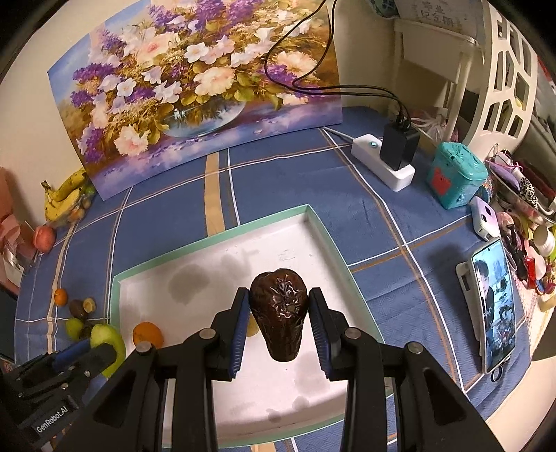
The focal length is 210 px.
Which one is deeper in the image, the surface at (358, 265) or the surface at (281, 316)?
Probably the surface at (358, 265).
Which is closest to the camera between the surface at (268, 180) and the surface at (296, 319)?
The closer one is the surface at (296, 319).
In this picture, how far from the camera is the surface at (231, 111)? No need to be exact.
The surface at (231, 111) sits about 343 mm away.
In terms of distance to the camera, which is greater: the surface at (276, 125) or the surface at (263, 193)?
The surface at (276, 125) is the farther one.
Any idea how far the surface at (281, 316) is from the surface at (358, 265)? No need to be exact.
Roughly 165 mm.
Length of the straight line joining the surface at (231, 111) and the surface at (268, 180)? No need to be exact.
About 166 mm.
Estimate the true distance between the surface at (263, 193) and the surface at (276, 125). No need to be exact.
Around 176 mm.
